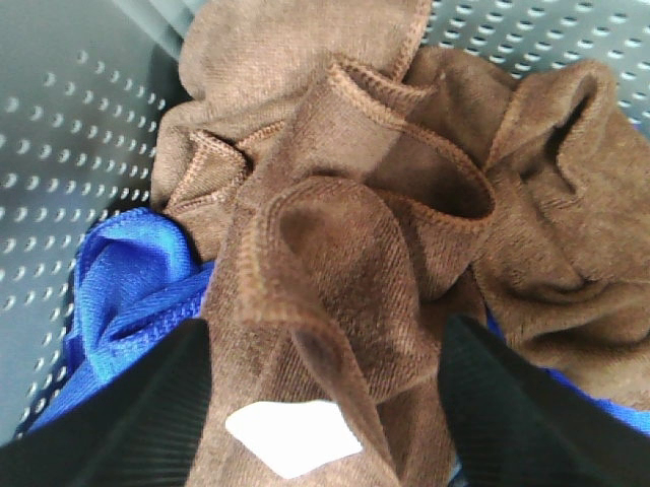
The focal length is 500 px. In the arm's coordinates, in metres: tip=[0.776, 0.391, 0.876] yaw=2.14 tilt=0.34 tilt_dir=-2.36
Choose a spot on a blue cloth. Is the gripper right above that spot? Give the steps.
Blue cloth: pixel (140, 283)
Going straight down, the gripper lands at: (322, 352)
Error right in the picture ~ -0.077 m
Error up in the picture ~ 0.003 m
Picture right, in the arm's axes = (cos(yaw), sin(yaw)) = (cos(2.14), sin(2.14)) = (-0.539, 0.842)
Picture up, in the arm's axes = (-sin(yaw), cos(yaw)) = (-0.842, -0.539)
Move = error right * picture right + error up * picture up = -0.077 * (-0.539, 0.842) + 0.003 * (-0.842, -0.539) = (0.039, -0.066) m
Target = tip + move = (0.776, 0.391) + (0.039, -0.066) = (0.815, 0.325) m
Distance to move = sqrt(0.039**2 + (-0.066)**2) = 0.077 m
Lined up (within 0.02 m)? 0.077 >= 0.02, so no
